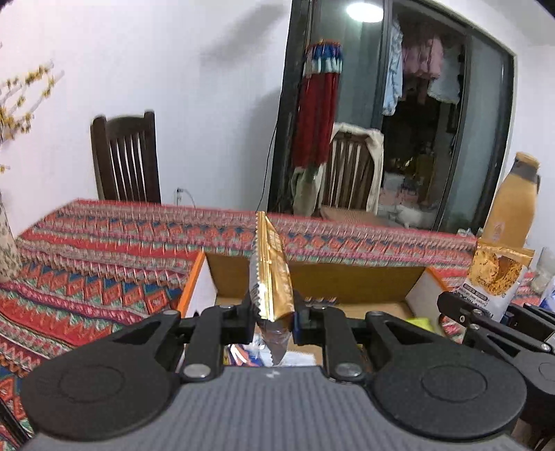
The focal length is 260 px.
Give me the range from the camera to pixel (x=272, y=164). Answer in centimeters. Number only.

180.8

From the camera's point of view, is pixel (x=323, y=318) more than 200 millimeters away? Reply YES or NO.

NO

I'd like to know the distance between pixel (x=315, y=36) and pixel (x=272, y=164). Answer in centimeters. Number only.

107.5

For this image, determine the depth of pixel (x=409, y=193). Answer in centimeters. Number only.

339.9

